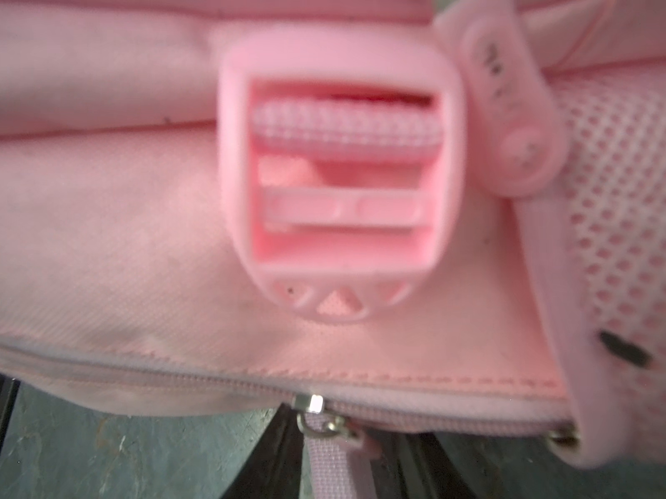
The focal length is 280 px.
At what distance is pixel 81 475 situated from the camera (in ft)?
0.53

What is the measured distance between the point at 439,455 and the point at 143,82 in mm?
92

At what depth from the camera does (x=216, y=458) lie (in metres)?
0.14

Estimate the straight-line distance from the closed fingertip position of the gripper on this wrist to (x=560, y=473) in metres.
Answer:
0.09

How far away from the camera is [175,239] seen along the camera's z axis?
2.09 inches

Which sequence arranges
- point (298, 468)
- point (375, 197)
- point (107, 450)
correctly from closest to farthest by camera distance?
point (375, 197)
point (298, 468)
point (107, 450)

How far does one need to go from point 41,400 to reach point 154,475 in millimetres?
109

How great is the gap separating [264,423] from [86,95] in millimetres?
143

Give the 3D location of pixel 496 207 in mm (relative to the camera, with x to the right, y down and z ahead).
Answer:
(30, -7, 50)

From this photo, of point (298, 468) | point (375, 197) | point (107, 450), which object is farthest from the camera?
point (107, 450)

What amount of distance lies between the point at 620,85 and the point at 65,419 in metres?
0.28

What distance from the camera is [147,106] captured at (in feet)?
0.16

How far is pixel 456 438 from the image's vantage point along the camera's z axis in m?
0.12

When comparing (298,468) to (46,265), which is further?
(298,468)

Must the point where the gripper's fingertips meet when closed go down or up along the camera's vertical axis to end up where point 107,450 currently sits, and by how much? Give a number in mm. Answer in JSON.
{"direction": "down", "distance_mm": 57}

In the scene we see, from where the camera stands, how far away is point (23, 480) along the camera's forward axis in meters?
0.17

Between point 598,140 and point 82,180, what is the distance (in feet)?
0.31

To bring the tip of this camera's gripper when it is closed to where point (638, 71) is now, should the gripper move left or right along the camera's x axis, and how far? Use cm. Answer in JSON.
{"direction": "right", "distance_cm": 5.1}

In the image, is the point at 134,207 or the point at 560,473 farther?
the point at 560,473

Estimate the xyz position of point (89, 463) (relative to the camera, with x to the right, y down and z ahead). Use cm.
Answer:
(-13.7, 11.4, 16.4)

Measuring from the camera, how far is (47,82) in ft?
0.16

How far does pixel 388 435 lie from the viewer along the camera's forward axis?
126 millimetres

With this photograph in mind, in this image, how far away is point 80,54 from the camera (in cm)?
4.7

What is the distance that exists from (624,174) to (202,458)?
0.19 meters

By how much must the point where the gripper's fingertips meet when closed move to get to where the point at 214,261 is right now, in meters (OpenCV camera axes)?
(-0.025, -0.048, -0.041)

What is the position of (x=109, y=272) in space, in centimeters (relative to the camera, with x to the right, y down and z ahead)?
(-4.3, 0.4, 5.5)
